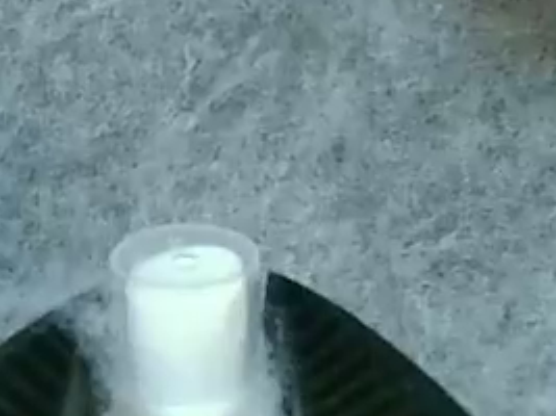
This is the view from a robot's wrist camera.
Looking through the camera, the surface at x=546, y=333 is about 0.173 m away.
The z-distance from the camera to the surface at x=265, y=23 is 0.160 m.
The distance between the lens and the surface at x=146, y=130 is 0.162 m.
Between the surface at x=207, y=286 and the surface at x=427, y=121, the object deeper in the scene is the surface at x=427, y=121.
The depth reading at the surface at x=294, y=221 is 0.167 m.
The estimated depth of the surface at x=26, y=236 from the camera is 0.165 m.
